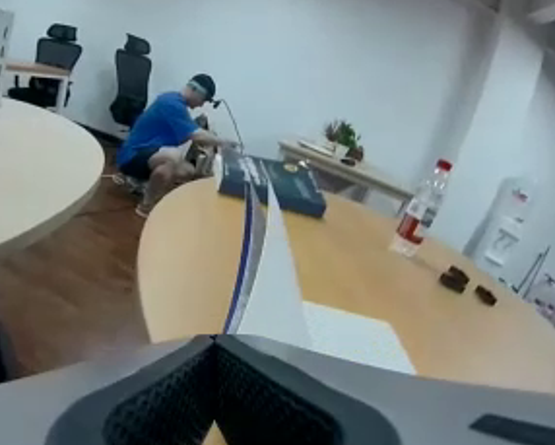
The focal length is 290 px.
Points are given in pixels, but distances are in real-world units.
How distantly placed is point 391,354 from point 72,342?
1035mm

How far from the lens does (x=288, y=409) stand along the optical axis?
72 mm

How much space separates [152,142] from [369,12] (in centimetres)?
225.9

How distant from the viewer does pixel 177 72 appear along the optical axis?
2609 mm

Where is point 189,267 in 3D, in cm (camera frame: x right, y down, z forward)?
(-10.3, 5.4, 33.5)

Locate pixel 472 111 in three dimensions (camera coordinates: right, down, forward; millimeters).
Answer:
(1780, -934, 2378)

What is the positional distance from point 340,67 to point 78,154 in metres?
2.604

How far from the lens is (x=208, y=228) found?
1.450 ft

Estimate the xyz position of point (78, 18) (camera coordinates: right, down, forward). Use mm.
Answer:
(-2183, -2351, 2372)

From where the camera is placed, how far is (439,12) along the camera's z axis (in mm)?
2249

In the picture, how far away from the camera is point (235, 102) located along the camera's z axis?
8.830ft

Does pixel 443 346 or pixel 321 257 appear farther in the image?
pixel 321 257

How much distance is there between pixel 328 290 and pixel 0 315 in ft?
3.743

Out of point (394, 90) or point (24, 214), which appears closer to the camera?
point (24, 214)

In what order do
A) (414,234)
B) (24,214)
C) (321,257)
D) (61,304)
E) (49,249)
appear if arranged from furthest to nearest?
1. (49,249)
2. (61,304)
3. (414,234)
4. (321,257)
5. (24,214)

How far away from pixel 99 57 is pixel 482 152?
13.099ft

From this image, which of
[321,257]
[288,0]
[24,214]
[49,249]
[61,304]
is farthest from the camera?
[288,0]

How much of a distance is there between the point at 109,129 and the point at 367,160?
9.213 ft

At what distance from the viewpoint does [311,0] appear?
7.545 ft

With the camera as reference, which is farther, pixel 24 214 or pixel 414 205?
pixel 414 205

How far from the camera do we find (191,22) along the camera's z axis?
94.96 inches

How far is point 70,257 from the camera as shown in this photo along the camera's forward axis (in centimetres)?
118.5

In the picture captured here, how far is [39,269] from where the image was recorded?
102.7 cm
